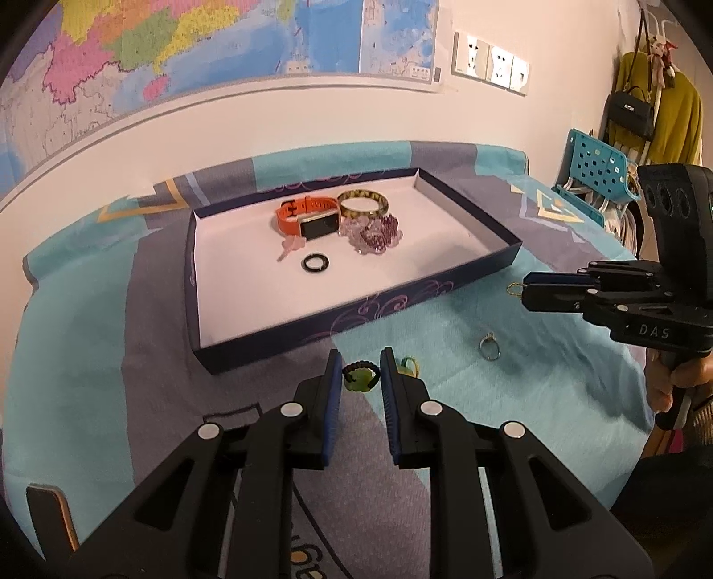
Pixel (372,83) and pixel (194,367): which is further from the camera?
pixel (372,83)
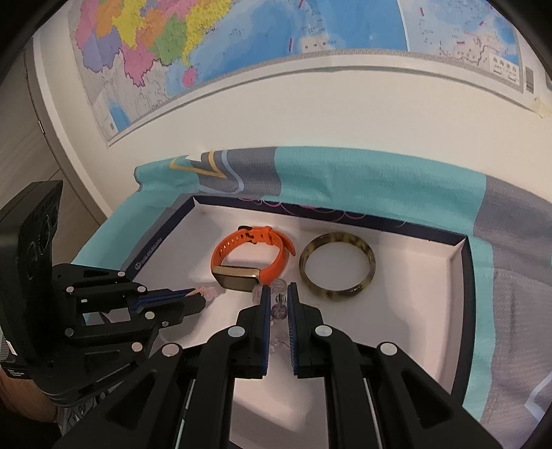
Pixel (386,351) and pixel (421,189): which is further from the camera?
pixel (421,189)
